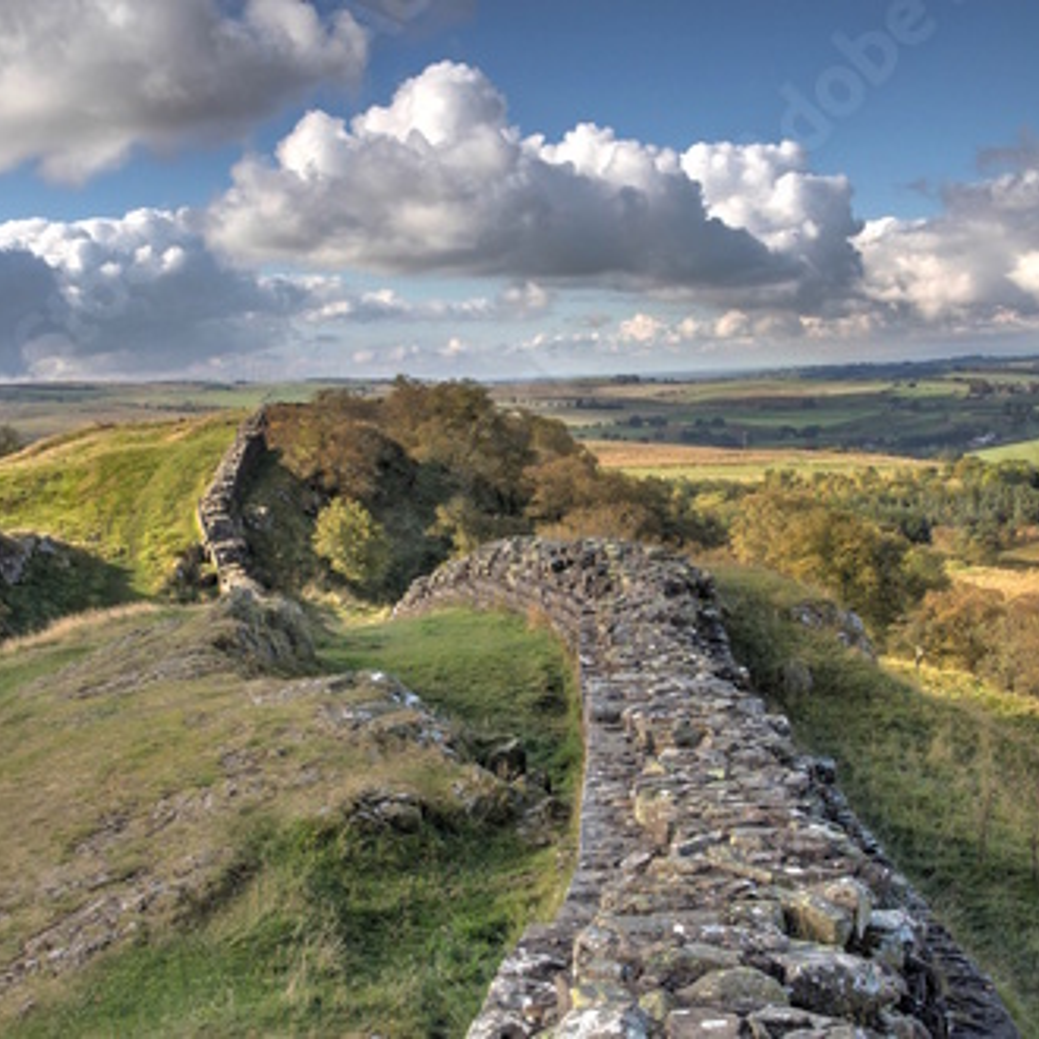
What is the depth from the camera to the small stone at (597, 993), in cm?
532.8
